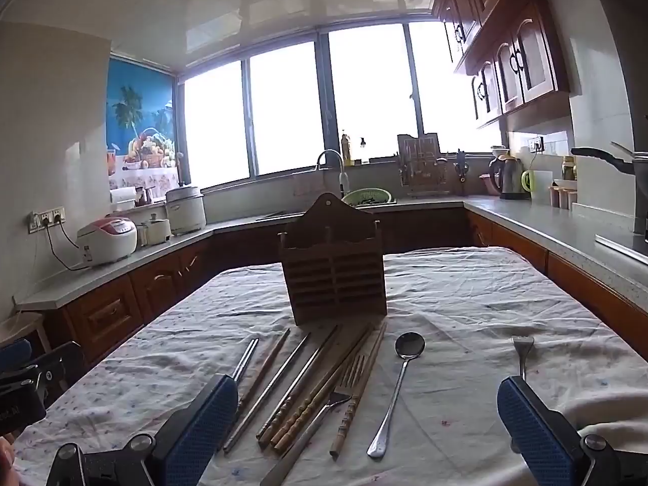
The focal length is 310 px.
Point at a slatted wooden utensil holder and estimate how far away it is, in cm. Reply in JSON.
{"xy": [330, 251], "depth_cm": 43.1}
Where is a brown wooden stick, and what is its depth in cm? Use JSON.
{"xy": [361, 382], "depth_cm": 30.7}
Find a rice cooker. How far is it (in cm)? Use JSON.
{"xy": [185, 200], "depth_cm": 165.8}
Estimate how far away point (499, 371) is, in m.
0.296
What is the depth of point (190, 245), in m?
1.456
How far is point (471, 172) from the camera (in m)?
1.832
